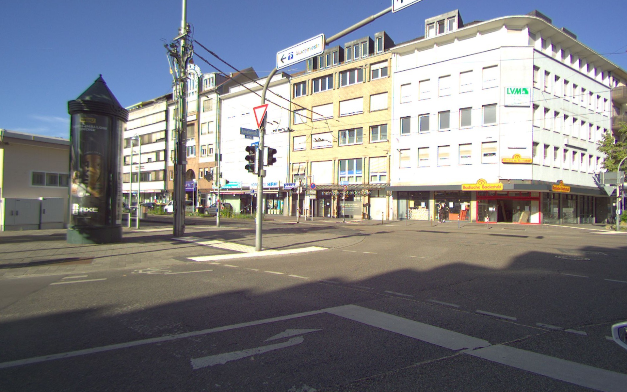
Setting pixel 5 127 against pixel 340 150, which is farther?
pixel 340 150

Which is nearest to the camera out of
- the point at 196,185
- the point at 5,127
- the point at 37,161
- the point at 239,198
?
the point at 5,127

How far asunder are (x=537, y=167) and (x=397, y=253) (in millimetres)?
25104

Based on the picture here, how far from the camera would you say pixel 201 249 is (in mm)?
9305

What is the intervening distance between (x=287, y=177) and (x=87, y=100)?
97.5ft

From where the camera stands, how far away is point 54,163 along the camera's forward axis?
1486 cm

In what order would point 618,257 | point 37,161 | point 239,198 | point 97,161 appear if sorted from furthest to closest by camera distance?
point 239,198, point 37,161, point 97,161, point 618,257

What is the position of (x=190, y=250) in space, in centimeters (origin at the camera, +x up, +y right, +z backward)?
(-143, -361, -925)

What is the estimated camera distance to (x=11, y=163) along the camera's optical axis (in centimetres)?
1365

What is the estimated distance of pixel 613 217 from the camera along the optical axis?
29.0 metres

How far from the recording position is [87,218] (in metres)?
10.2

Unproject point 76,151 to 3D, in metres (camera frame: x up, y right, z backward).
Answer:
(1.41, -7.52, -10.12)

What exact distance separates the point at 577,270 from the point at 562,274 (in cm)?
75

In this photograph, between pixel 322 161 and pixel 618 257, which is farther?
pixel 322 161

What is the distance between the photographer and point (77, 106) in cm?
1011

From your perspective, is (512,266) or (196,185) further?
(196,185)

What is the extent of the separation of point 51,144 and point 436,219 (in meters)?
26.4

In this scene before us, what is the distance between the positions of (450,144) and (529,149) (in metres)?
6.00

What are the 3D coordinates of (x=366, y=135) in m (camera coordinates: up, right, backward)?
(6.32, 5.30, -33.52)

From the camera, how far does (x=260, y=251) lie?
9.31m

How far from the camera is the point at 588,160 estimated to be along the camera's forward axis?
1293 inches

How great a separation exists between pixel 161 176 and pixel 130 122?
15366mm

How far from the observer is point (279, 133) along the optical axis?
40.7m
